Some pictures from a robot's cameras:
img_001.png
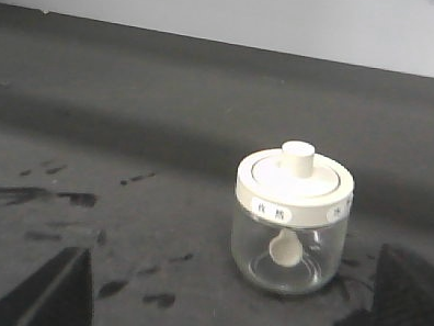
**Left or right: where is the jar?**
Right.

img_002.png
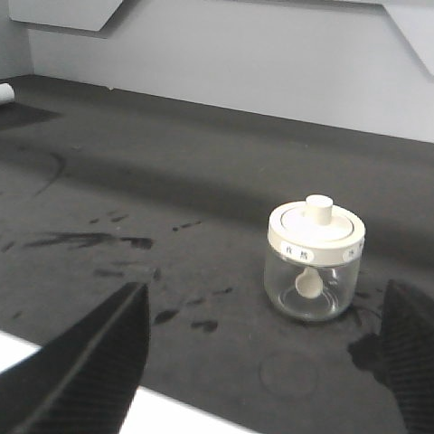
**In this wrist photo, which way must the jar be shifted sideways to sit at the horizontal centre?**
Left.

